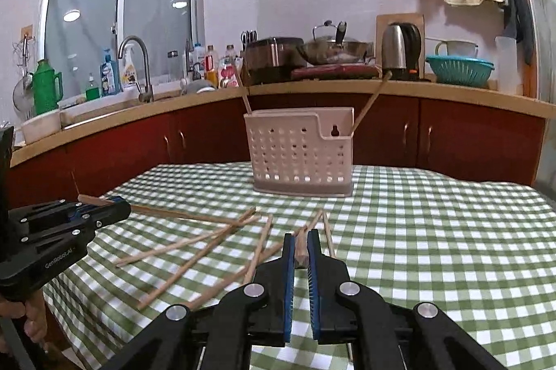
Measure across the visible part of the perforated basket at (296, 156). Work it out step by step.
Real size ≈ 17.8 cm
Opposite edges: (250, 151), (352, 151)
Apparent size = 352 - 250 = 102 px
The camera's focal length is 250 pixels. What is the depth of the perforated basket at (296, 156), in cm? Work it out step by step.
Distance = focal length * real size / apparent size = 250 * 17.8 / 102 = 43.6 cm
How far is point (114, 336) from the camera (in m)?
0.178
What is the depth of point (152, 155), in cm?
76.7
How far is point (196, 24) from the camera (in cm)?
135.2
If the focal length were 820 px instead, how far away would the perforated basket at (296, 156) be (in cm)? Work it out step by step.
Distance = focal length * real size / apparent size = 820 * 17.8 / 102 = 143.1 cm
